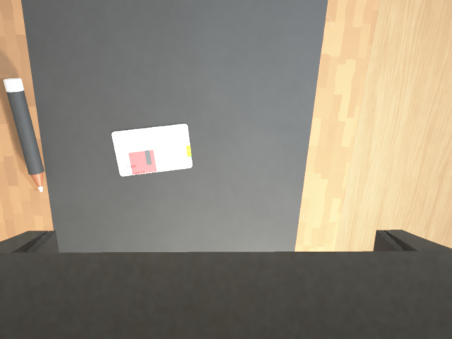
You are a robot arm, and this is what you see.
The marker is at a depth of 35 cm.
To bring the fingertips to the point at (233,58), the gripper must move 2 cm to the right, 7 cm up and 29 cm forward.
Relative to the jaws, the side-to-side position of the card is 8 cm to the left.
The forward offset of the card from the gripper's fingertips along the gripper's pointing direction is 29 cm.
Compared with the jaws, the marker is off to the left.
